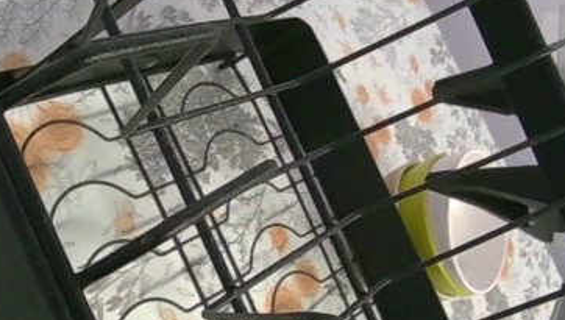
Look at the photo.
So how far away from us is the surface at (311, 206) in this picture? ~53.6 cm.
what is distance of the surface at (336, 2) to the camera ~68.9 cm.
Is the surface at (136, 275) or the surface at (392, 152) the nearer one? The surface at (136, 275).
